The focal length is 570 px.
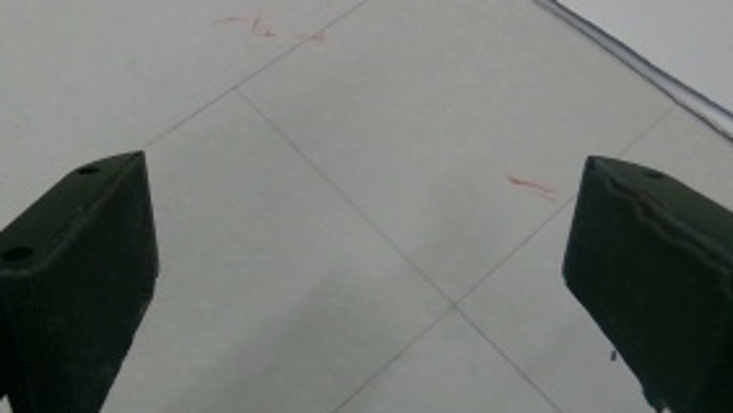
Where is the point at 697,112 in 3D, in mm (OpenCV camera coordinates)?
(95, -27, 171)

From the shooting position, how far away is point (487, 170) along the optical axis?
0.16 meters

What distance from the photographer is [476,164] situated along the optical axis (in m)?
0.16

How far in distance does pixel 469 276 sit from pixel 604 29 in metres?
0.10

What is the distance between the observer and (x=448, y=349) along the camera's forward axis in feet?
0.45

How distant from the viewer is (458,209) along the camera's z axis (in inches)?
6.12

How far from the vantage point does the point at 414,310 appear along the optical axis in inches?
5.57

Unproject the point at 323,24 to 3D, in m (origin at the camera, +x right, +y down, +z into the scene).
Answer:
(-0.014, -0.058, 0.185)

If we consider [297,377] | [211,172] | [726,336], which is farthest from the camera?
[211,172]

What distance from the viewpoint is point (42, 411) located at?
0.234ft

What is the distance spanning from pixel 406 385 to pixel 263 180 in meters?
0.07

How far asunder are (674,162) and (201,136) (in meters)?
0.13

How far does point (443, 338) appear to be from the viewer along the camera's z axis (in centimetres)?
13.8

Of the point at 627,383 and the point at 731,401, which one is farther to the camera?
the point at 627,383

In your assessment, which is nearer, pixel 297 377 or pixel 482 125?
pixel 297 377

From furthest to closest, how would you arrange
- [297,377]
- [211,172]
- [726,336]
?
1. [211,172]
2. [297,377]
3. [726,336]

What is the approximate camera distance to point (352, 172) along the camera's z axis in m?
0.16

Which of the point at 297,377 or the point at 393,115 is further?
the point at 393,115

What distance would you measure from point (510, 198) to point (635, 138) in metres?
0.04

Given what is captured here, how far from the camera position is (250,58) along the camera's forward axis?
0.18 m

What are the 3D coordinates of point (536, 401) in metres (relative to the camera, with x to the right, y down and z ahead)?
(0.040, 0.046, 0.132)

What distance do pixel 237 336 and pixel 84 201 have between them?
6.5cm

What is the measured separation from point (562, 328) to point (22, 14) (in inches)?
7.63
